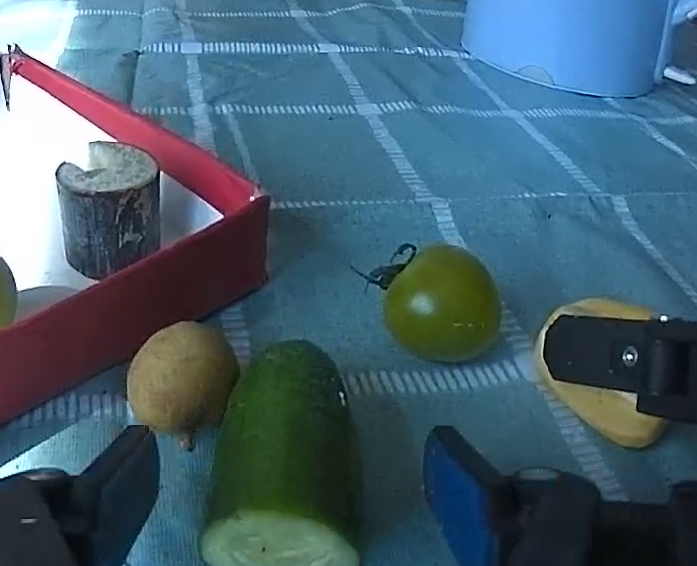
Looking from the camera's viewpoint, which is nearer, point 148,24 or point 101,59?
point 101,59

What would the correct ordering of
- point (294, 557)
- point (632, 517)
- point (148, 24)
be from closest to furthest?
point (632, 517) → point (294, 557) → point (148, 24)

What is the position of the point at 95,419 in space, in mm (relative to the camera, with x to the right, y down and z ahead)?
(-67, 37, 186)

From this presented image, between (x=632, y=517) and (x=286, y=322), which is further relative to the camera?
(x=286, y=322)

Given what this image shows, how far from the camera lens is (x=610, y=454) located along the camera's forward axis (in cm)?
19.6

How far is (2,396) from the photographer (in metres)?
0.17

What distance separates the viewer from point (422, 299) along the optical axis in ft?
0.69

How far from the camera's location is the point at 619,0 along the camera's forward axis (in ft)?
1.43

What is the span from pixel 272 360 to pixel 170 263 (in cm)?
4.9

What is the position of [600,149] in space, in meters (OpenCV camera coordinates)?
(0.138, -0.071, 0.382)

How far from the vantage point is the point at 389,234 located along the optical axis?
0.28 meters

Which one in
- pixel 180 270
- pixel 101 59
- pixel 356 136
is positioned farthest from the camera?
pixel 101 59

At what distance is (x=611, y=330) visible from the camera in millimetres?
175

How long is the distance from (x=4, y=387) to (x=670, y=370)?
153mm

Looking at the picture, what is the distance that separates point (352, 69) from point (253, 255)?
23.8 centimetres

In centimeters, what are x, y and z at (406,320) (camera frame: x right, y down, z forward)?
(1.7, 1.1, 21.3)

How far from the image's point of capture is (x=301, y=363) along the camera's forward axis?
0.17 m

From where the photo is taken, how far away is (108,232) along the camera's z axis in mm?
224

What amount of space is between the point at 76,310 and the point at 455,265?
10.7 centimetres

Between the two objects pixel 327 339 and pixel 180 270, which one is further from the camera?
pixel 327 339

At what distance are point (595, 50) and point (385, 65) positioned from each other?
0.461 feet

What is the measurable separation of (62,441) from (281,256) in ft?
0.36

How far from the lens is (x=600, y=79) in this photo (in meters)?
0.46
